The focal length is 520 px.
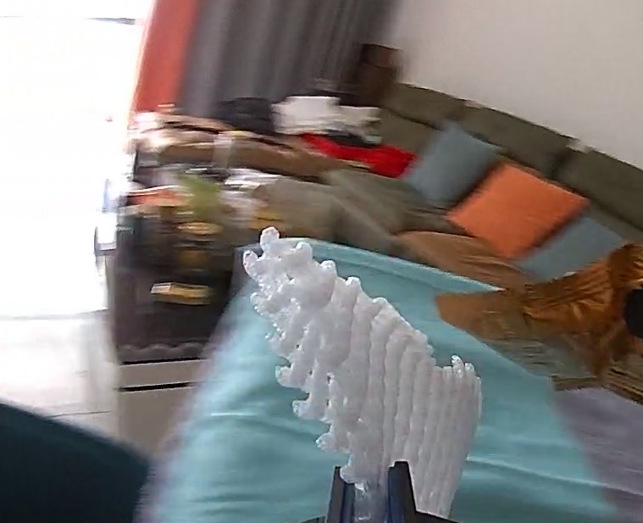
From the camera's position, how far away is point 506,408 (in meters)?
0.32

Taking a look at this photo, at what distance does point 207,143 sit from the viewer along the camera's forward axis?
2.19 m

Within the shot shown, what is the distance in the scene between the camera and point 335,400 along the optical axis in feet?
0.35

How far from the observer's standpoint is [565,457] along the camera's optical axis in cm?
28.3

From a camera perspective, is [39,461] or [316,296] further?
[39,461]

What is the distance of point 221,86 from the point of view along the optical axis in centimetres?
345.4

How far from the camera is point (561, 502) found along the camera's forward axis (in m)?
0.24

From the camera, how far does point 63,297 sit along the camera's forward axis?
5.544ft

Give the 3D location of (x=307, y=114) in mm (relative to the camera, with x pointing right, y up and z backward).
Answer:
(-87, 852, -2931)

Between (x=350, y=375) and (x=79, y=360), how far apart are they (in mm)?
1493

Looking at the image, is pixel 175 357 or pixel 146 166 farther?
pixel 146 166

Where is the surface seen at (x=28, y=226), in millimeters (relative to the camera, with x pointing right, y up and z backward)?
(-1362, 209, -2156)

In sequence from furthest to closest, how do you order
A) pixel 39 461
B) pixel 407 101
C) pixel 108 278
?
pixel 407 101 → pixel 108 278 → pixel 39 461

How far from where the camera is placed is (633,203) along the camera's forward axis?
5.503ft

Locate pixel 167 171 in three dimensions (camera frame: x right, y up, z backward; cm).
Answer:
(-51.5, 31.0, -168.2)

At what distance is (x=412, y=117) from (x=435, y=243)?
4.322 feet

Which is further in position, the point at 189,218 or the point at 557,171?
the point at 557,171

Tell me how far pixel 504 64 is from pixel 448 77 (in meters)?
0.47

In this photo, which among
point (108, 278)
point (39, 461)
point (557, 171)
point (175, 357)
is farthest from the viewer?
point (557, 171)

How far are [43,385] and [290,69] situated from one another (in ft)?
9.55

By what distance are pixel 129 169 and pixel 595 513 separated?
1572 mm

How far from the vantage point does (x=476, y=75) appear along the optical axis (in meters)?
2.78
